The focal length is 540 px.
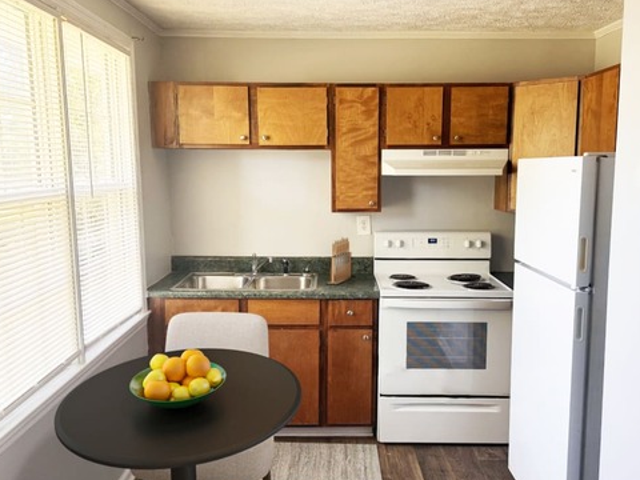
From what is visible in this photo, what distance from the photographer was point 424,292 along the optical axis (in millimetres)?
2973

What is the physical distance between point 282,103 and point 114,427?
86.0 inches

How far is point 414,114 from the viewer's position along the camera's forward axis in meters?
3.19

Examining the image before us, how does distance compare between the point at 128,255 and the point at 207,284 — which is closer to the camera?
the point at 128,255

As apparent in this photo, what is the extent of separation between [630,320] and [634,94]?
638 mm

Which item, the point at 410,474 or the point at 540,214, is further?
the point at 410,474

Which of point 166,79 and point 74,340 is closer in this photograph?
point 74,340

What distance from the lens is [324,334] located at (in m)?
3.12

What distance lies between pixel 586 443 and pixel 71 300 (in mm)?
2122

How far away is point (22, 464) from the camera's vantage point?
72.6 inches

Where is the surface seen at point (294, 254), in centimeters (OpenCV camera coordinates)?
(-17, 10, 366)

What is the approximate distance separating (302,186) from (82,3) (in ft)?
5.43

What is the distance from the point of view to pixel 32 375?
6.45 ft

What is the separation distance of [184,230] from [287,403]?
7.30ft

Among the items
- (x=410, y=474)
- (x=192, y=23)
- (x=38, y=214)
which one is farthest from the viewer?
(x=192, y=23)

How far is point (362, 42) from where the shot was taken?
3.48 m

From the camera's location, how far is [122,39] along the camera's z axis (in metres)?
2.83

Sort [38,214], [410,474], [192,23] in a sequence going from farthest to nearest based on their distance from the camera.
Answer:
[192,23]
[410,474]
[38,214]

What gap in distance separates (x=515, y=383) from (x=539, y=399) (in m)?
0.30

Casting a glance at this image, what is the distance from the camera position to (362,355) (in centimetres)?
310

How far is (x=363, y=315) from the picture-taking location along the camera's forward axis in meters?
3.08

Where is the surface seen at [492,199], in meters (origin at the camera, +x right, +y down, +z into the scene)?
(1.16, -0.27, 3.57)

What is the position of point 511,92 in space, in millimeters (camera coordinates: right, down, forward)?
(1140, -876, 3160)
